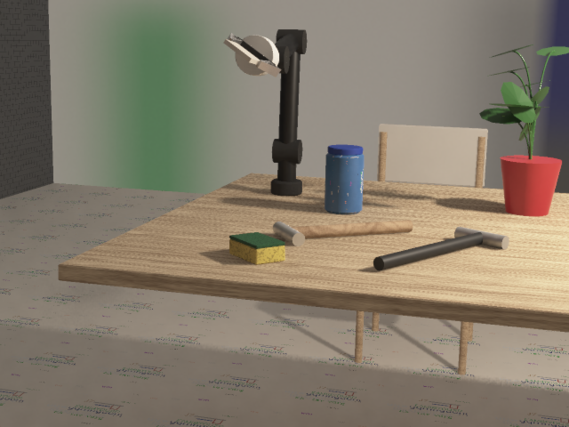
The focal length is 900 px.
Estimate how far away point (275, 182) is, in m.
2.259
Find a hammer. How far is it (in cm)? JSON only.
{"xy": [339, 230], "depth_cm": 180.0}
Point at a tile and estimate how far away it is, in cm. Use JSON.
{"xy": [242, 52], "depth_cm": 176.1}
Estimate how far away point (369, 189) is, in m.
2.388
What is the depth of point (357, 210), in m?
2.045
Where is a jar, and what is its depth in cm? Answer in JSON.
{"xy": [344, 179], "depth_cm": 201.7}
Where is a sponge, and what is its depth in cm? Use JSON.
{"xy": [257, 248], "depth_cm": 157.4}
